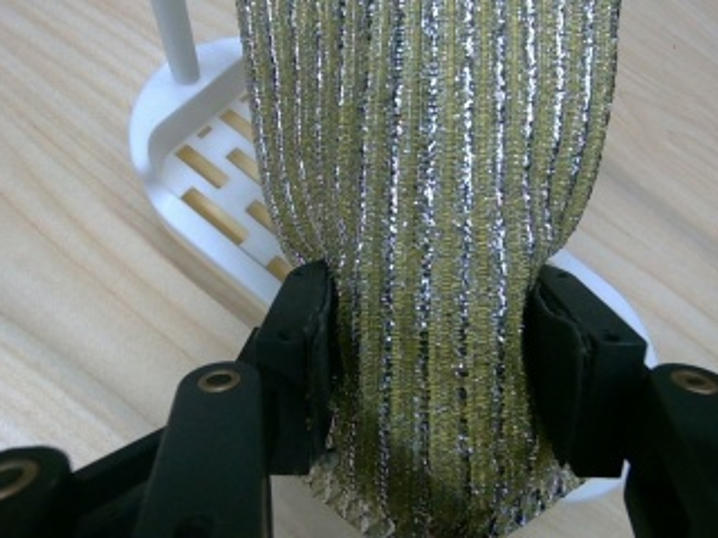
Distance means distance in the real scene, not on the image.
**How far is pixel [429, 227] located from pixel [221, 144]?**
Approx. 92 millimeters.

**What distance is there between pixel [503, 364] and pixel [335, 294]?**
Approx. 32 millimeters.

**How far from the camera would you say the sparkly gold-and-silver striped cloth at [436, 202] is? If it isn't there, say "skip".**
Approx. 77 millimeters.

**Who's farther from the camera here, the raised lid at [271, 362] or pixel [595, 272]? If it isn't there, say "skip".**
skip

